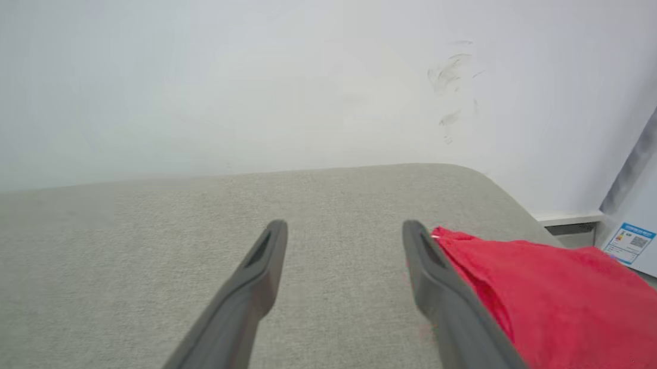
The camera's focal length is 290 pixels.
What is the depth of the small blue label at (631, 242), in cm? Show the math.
True size ≈ 8.1 cm
Endpoints: (617, 231), (642, 251)
Apparent size = √((642 − 617)² + (251 − 231)²) = 32 px
Distance = focal length × true size ÷ apparent size = 290 × 8.1 ÷ 32 = 73.4 cm
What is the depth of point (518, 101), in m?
0.618
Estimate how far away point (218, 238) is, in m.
0.316
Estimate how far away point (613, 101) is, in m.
0.643
